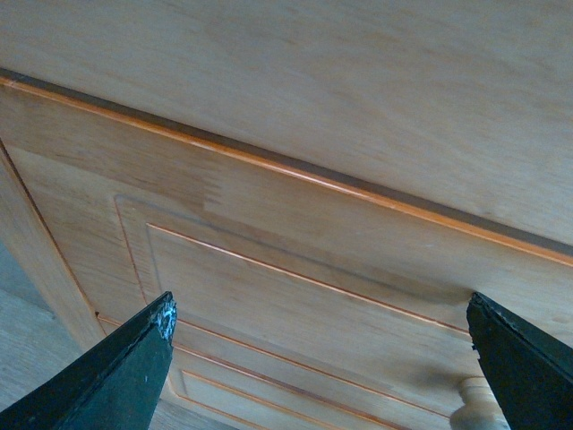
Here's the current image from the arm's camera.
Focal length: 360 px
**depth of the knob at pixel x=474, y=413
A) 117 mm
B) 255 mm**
A

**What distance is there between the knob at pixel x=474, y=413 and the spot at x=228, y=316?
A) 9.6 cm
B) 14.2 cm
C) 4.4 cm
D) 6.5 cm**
A

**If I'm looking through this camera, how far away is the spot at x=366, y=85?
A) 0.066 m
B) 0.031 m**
A

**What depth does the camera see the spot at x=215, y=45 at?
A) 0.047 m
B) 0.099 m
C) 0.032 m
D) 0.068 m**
D

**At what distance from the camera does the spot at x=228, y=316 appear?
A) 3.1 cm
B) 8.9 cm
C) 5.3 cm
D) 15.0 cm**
D

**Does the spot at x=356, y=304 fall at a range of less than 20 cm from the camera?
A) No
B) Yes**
B

